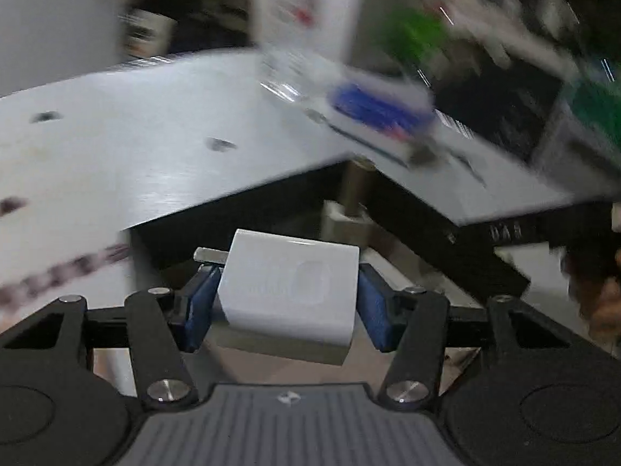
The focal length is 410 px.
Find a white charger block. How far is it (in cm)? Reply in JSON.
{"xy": [284, 288], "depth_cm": 12.5}
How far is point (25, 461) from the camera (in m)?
0.037
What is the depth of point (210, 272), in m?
0.129
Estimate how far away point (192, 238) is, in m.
0.248
